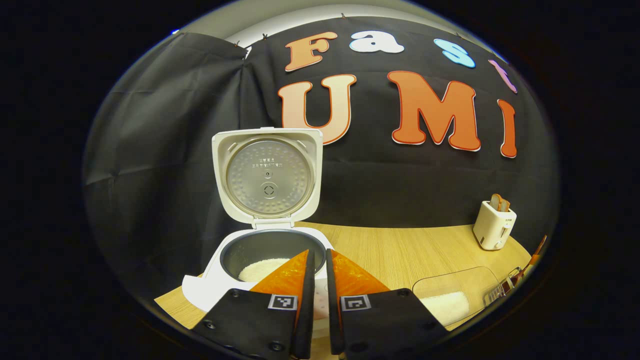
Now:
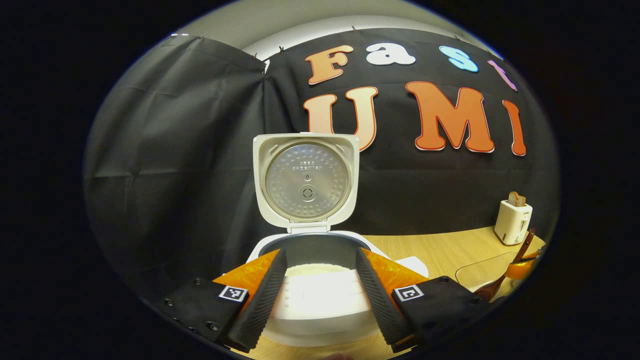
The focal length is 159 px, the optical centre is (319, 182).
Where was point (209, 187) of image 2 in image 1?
[184, 180]
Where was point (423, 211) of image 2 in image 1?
[397, 206]
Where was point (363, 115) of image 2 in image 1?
[338, 104]
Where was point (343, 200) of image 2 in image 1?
[306, 197]
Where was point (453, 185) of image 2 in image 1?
[430, 182]
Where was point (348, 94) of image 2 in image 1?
[324, 81]
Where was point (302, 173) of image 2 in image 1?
[262, 170]
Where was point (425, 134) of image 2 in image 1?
[404, 126]
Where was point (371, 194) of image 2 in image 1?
[343, 187]
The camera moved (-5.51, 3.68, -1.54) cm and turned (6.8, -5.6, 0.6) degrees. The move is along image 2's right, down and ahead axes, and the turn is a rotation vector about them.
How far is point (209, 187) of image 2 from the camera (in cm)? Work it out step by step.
Same point in image 1: (184, 180)
Lens distortion: too large to triangulate
Depth by eye ≈ 58.4 cm
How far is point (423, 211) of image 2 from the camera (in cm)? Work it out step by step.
Same point in image 1: (397, 206)
Lens distortion: too large to triangulate
Depth by eye ≈ 53.0 cm
